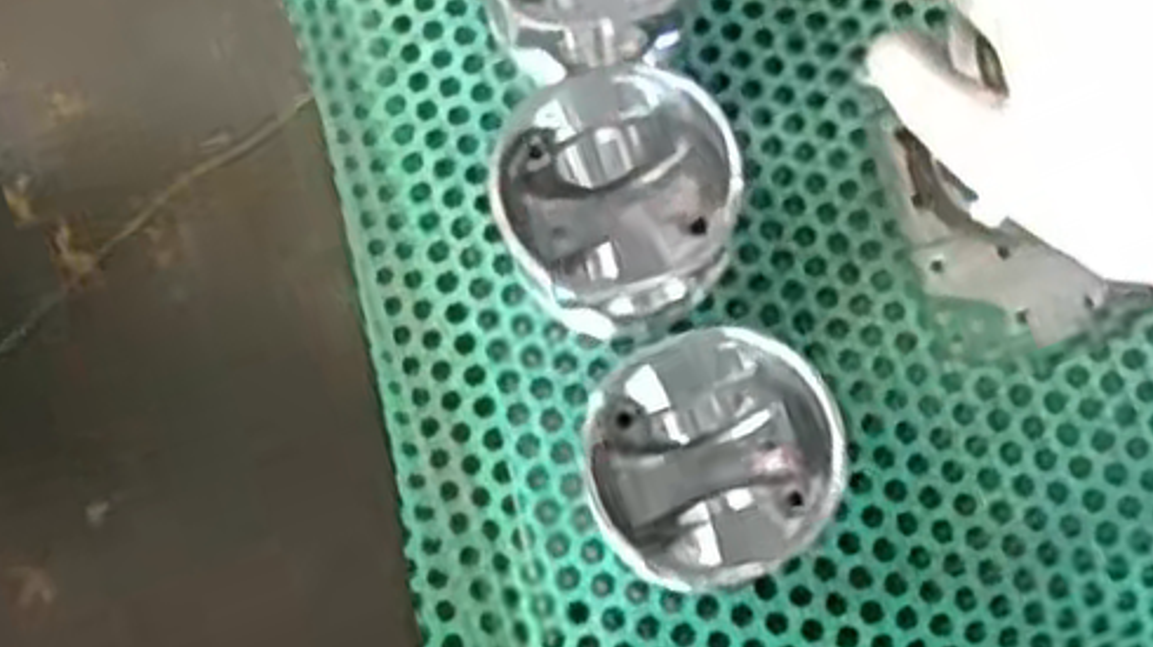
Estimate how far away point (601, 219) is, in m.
0.50
